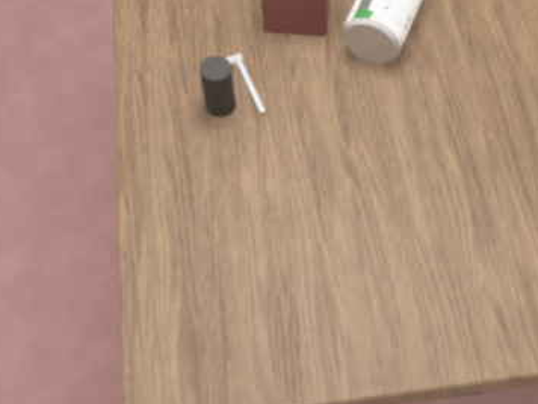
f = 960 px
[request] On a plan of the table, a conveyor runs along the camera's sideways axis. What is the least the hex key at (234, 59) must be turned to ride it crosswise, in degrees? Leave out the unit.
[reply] 16
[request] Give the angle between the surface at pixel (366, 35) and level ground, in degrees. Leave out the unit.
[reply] 90
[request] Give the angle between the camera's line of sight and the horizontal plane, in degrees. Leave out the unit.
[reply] 58
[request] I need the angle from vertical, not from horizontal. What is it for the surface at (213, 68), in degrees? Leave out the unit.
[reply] 90
